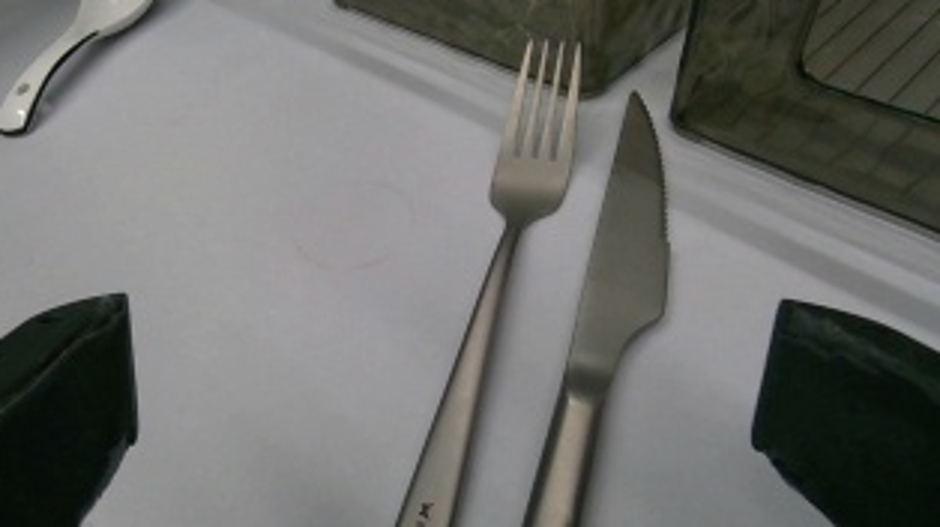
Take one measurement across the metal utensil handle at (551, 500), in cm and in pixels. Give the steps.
Real size ≈ 1.1 cm
Edges: (529, 495), (582, 508)
Size in the image = √((582 − 529)² + (508 − 495)²) = 55 px
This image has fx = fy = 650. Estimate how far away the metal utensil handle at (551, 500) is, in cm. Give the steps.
Distance from the camera = focal length × real size ÷ size in the image = 650 × 1.1 ÷ 55 = 13.0 cm
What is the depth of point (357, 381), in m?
0.168
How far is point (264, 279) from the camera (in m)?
0.197
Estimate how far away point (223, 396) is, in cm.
17.1
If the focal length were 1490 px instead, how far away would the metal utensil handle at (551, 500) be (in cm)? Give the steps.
Distance from the camera = focal length × real size ÷ size in the image = 1490 × 1.1 ÷ 55 = 29.8 cm
